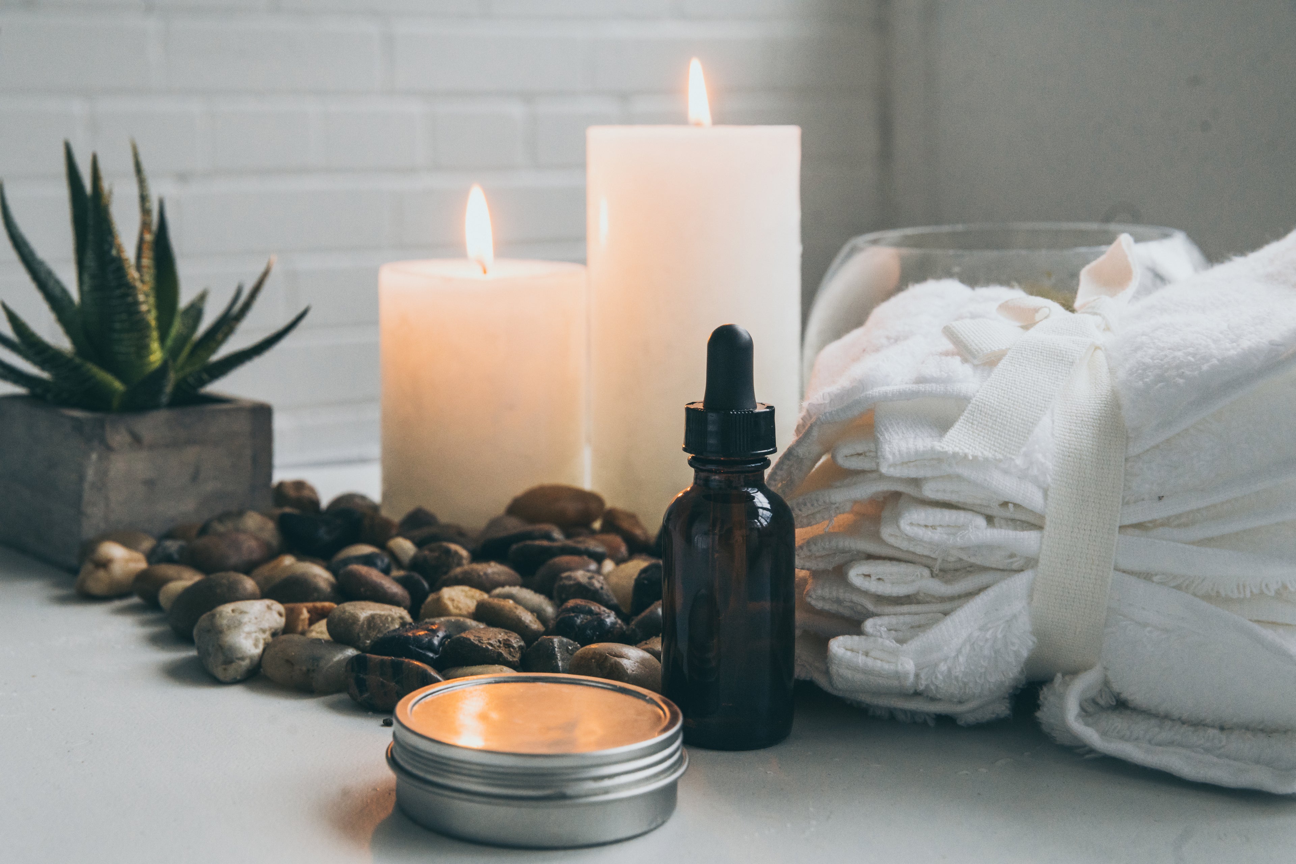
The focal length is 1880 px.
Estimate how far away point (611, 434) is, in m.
0.66
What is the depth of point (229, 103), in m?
0.85
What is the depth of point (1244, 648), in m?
0.45
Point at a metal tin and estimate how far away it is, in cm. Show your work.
Position in the image: (538, 759)
Edges: (388, 757), (686, 762)
Span in pixels = √((686 - 388)² + (762 - 757)²) = 298 px
Physical span ≈ 6.8 cm
Distance = focal length · physical span / span in pixels = 1880 · 6.8 / 298 = 42.9 cm
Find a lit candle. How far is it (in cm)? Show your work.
Position in the image: (687, 285)
Edges: (644, 522), (695, 60)
Span in pixels = √((695 - 644)² + (522 - 60)²) = 465 px
Physical span ≈ 15.9 cm
Distance = focal length · physical span / span in pixels = 1880 · 15.9 / 465 = 64.3 cm
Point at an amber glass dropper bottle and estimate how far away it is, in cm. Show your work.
Position in the image: (727, 565)
Edges: (727, 324), (731, 748)
Span in pixels = √((731 - 727)² + (748 - 324)²) = 424 px
Physical span ≈ 10.6 cm
Distance = focal length · physical span / span in pixels = 1880 · 10.6 / 424 = 47.0 cm
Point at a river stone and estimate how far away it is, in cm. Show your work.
Position in the image: (558, 505)
Edges: (508, 504), (603, 507)
Span in pixels = √((603 - 508)² + (507 - 504)²) = 95 px
Physical span ≈ 3.3 cm
Distance = focal length · physical span / span in pixels = 1880 · 3.3 / 95 = 65.3 cm
